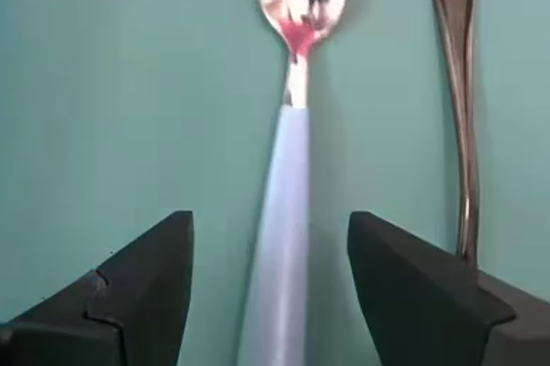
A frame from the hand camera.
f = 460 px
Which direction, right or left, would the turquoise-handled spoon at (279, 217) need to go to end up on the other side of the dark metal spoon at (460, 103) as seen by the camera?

right

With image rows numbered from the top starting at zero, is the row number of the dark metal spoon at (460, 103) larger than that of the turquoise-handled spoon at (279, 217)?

no

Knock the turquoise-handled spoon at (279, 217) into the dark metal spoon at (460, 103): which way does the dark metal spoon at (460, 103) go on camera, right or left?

right

